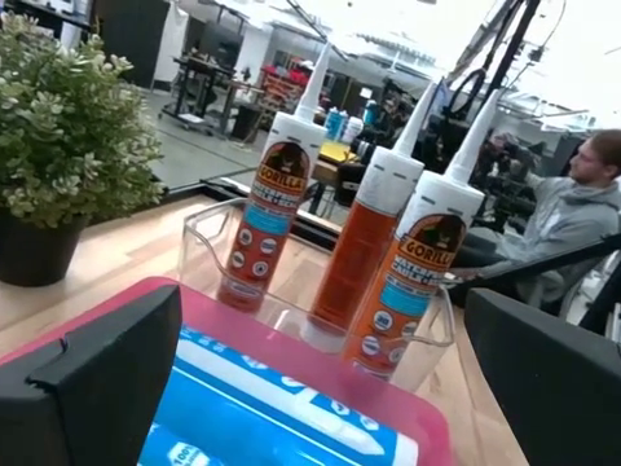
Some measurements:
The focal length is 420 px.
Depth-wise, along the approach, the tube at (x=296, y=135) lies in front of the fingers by 28 centimetres.
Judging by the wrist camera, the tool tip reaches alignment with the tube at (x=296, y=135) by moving up.
